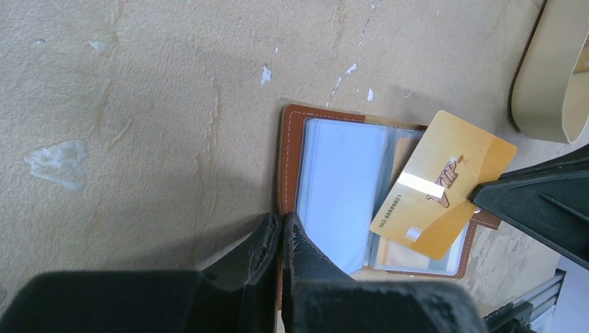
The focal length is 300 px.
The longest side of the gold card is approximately 8.2 cm.
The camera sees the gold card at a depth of 17.4 cm.
